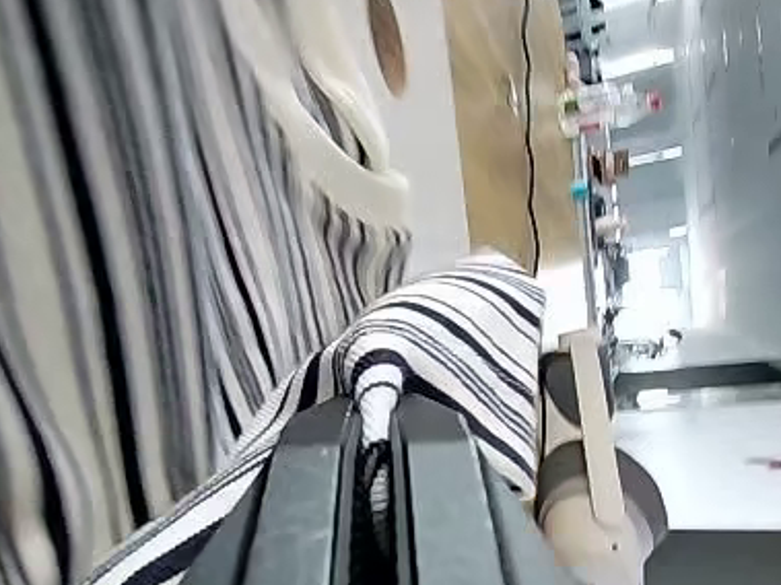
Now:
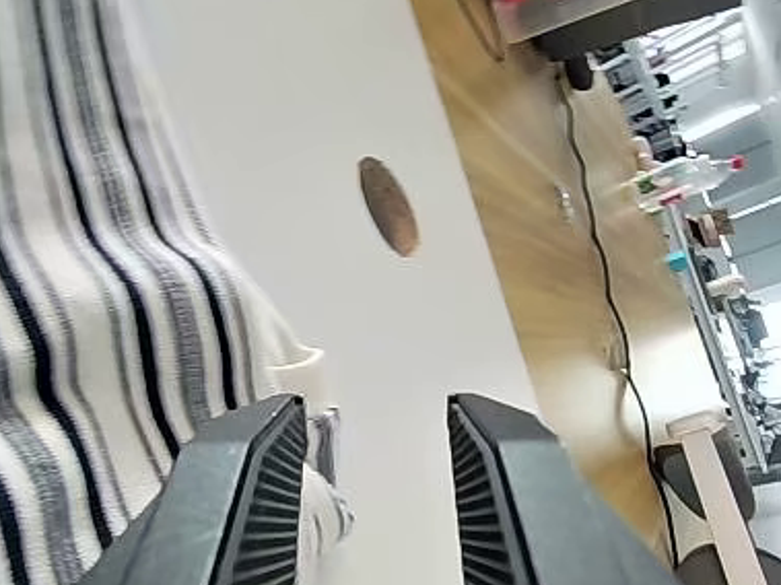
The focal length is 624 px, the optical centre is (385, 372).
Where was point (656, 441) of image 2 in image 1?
[546, 349]
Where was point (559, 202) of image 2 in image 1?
[508, 96]
